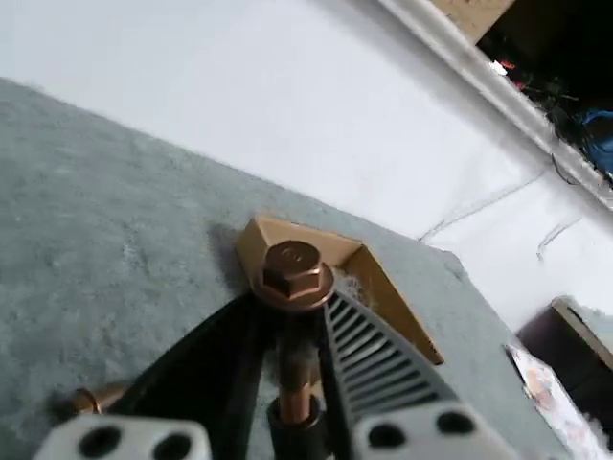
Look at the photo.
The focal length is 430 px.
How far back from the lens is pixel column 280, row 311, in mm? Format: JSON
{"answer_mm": 114}
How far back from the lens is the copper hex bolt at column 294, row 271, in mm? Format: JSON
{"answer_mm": 112}
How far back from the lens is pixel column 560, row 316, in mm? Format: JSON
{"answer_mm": 1184}
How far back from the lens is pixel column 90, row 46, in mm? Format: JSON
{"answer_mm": 377}
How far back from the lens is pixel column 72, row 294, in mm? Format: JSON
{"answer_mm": 250}
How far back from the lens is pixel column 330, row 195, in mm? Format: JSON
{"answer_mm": 603}
